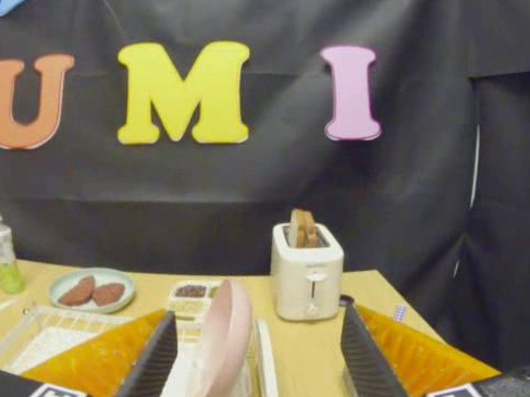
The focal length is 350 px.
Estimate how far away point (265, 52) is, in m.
0.90
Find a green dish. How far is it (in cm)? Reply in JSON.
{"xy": [91, 289], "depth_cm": 69.1}
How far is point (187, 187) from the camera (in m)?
0.92
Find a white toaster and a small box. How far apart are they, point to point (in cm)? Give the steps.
White toaster: at (306, 271), depth ≈ 62.9 cm
Small box: at (192, 298), depth ≈ 71.3 cm
Gap across the image ≈ 25.7 cm
Depth gap = 71.3 − 62.9 = 8.4 cm
Distance = √(gap across the image² + depth gap²) = √(25.7² + 8.4²) = 27.0 cm
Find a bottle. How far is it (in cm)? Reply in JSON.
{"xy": [3, 256], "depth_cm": 59.8}
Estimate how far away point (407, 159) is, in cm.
99.6
